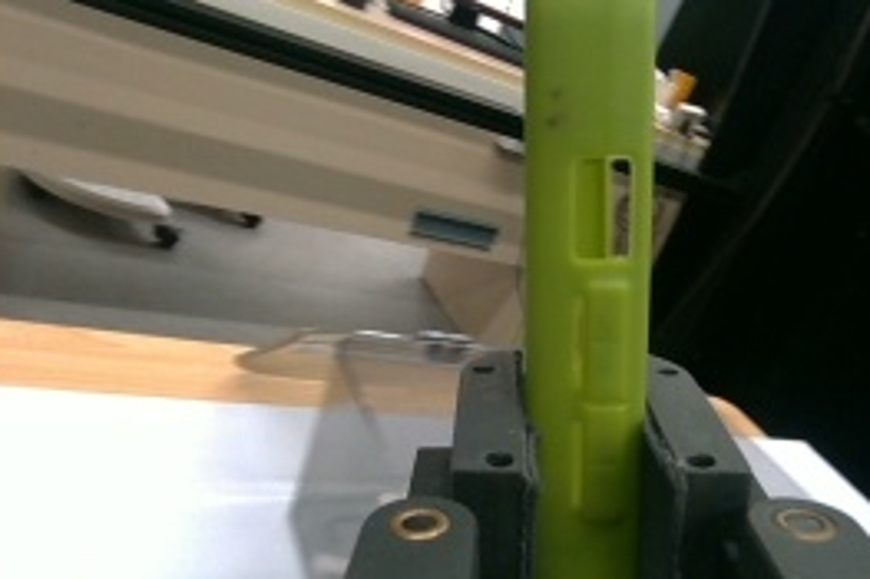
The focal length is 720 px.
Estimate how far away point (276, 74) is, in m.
1.282
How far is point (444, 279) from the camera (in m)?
2.203
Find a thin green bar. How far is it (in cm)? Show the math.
Location: (590, 64)
Endpoints: (527, 370), (643, 370)
Apparent span = 643 - 527 = 116 px
Real span ≈ 1.4 cm
Depth = focal length · real span / apparent span = 720 · 1.4 / 116 = 8.7 cm
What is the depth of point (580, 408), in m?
0.089
